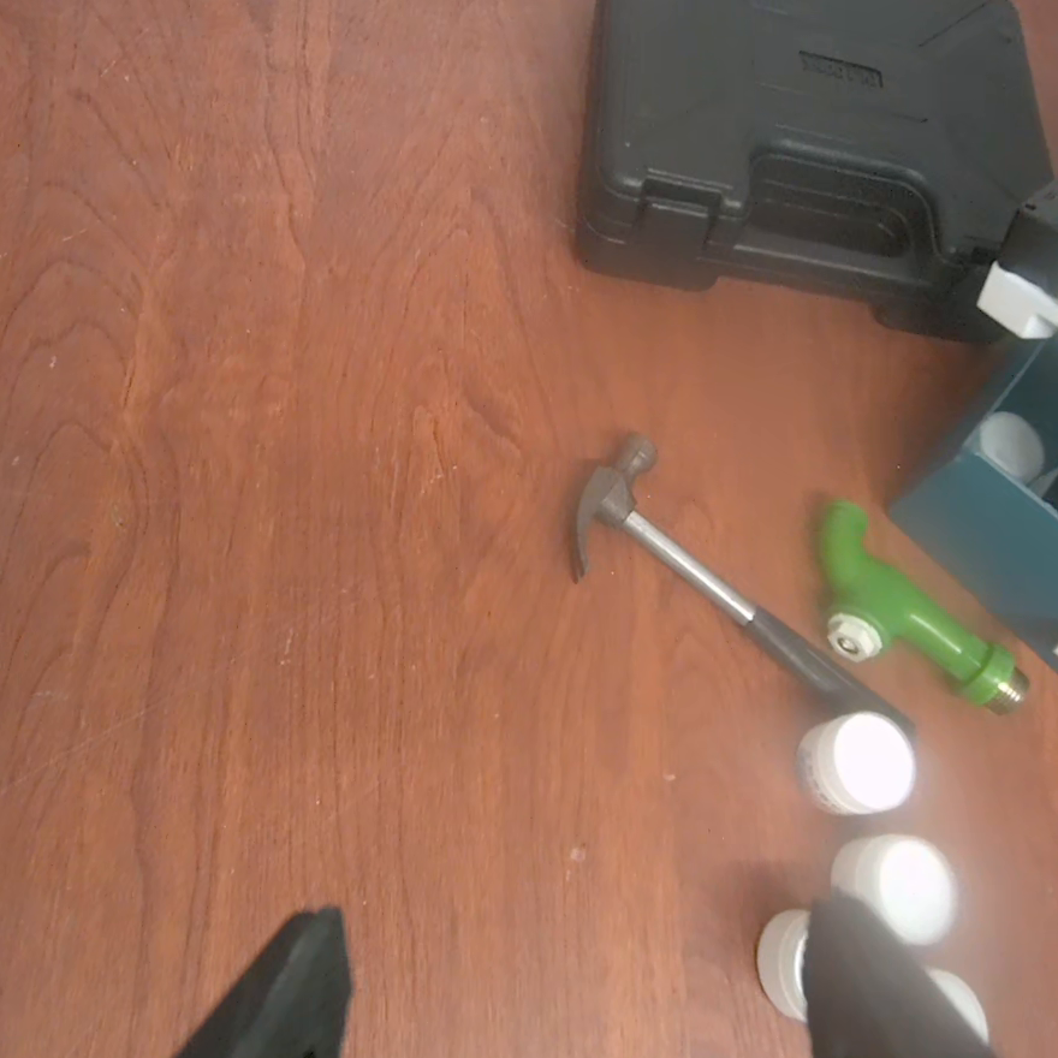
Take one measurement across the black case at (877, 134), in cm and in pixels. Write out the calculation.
Physical span ≈ 22.4 cm
Opposite edges: (591, 82), (1049, 166)
Apparent span = √((1049 - 591)² + (166 - 82)²) = 466 px
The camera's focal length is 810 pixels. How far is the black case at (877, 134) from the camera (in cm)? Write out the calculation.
Depth = focal length × physical span / apparent span = 810 × 22.4 / 466 = 38.9 cm
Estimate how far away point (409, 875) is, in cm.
29.2
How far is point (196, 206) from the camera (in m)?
0.380
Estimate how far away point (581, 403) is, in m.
0.375
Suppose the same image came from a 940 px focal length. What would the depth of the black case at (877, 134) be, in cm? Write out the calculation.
Depth = focal length × physical span / apparent span = 940 × 22.4 / 466 = 45.2 cm
